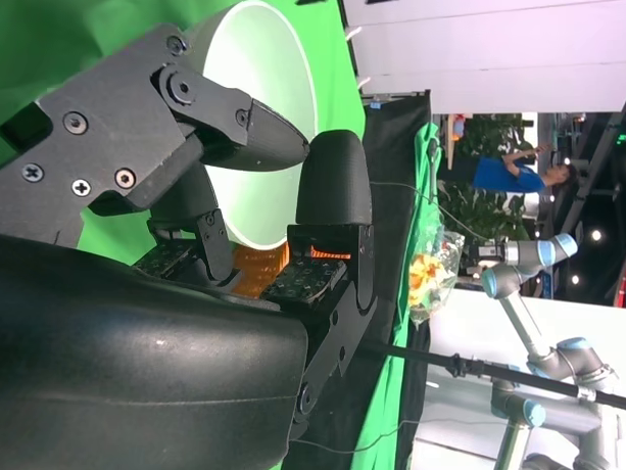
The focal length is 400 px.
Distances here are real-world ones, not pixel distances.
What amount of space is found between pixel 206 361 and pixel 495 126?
16.117 feet

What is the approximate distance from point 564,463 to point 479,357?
1.652ft

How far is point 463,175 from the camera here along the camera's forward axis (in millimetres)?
4112

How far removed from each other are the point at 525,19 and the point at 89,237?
2701mm

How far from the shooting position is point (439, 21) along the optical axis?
2.396m

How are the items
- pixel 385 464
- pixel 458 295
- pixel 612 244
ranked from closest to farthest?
pixel 385 464 → pixel 458 295 → pixel 612 244

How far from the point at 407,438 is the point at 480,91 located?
246.0cm

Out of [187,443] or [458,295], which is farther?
[458,295]

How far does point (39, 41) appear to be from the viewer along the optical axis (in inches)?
9.44

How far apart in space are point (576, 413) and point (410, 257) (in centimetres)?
99.0

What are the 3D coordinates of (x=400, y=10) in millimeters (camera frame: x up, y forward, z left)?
(1368, 2398, -535)

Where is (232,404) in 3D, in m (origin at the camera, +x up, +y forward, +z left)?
(-0.028, 0.066, 0.013)

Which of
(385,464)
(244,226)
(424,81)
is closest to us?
(244,226)

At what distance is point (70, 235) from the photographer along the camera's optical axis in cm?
6.9

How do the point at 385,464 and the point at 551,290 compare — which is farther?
the point at 551,290

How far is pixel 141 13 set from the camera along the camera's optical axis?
1.002 feet

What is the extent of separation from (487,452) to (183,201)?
1997 millimetres

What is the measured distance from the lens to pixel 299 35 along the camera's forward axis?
561 mm

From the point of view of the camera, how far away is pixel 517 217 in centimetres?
419.7

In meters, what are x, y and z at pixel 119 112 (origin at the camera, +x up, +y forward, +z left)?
(0.024, 0.076, 0.037)

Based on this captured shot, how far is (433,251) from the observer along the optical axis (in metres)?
1.101

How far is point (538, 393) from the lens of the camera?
1.464 meters

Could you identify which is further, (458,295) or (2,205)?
(458,295)
